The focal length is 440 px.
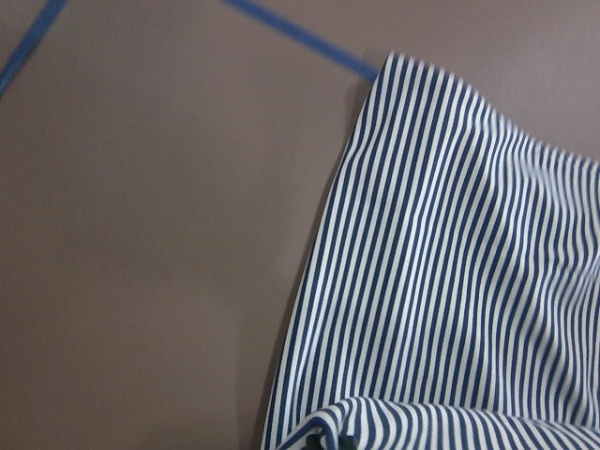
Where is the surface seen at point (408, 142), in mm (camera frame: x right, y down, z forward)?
(68, -54, 276)

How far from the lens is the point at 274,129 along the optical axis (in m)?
0.268

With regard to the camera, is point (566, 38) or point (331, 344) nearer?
point (331, 344)

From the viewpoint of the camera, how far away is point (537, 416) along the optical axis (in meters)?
0.270

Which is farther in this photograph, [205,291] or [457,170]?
[457,170]

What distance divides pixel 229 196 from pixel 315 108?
78 mm

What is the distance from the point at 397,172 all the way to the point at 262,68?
106 millimetres

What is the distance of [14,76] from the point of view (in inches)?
9.87

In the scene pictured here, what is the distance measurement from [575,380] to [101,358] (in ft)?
0.932

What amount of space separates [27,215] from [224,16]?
0.544 feet

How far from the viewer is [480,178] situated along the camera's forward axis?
0.280 metres

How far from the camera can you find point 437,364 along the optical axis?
0.266 m

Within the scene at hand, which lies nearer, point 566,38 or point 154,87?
point 154,87

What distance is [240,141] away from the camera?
26.4 cm

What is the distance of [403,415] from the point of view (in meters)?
0.219

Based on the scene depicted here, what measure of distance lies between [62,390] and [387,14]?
29.9 centimetres

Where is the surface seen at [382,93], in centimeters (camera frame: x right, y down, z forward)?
(5.2, -8.6, 28.0)

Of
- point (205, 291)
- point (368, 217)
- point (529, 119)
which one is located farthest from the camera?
point (529, 119)

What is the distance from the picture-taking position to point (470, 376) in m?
0.265

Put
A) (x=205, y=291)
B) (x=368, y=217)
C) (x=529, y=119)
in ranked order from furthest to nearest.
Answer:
(x=529, y=119)
(x=368, y=217)
(x=205, y=291)

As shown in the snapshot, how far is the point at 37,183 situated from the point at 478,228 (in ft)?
0.872

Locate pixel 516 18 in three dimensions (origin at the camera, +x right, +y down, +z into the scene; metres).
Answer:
(0.150, -0.146, 0.303)

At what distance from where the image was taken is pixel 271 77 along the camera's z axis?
272mm
